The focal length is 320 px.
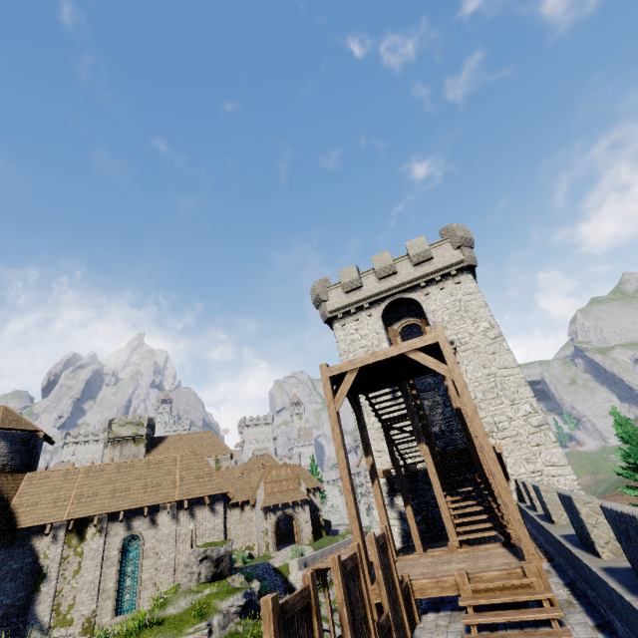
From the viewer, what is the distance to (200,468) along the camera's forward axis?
926 inches

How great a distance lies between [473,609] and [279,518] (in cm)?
4866

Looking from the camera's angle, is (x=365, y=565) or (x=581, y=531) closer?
(x=581, y=531)

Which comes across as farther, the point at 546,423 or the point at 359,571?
the point at 546,423

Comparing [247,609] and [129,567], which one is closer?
[247,609]

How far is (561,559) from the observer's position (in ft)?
26.2

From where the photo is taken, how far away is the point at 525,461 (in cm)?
1564

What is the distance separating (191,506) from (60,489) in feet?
26.6

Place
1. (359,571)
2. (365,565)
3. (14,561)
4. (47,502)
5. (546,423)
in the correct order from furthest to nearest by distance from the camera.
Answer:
(47,502) > (14,561) > (546,423) > (365,565) > (359,571)

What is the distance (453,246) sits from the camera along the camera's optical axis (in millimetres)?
21062

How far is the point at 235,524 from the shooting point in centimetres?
3925

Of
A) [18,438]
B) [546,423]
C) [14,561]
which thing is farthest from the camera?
[18,438]

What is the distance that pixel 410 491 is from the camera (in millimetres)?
16953

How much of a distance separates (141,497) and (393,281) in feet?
71.9

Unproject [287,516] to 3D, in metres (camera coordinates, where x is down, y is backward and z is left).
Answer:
(28.61, -46.12, 4.54)

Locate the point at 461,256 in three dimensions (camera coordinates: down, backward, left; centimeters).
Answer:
(-403, -2062, -918)

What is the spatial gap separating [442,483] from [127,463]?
21438 millimetres

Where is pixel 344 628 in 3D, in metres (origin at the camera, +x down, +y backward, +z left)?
(4.34, -4.47, -0.36)

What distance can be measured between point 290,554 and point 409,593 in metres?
32.9

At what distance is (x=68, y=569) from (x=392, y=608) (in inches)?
842

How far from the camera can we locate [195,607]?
15.6m

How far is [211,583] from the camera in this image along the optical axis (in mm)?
17234

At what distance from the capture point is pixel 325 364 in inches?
425
